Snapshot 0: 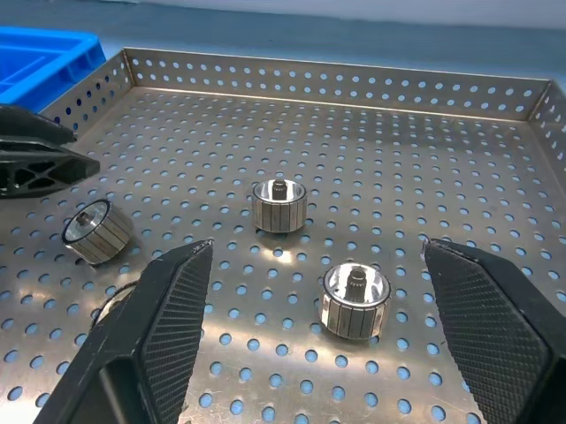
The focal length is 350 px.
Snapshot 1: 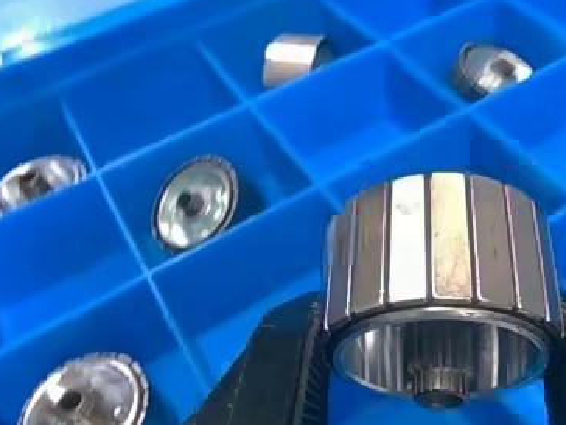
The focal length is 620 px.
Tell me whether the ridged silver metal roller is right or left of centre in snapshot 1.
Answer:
right
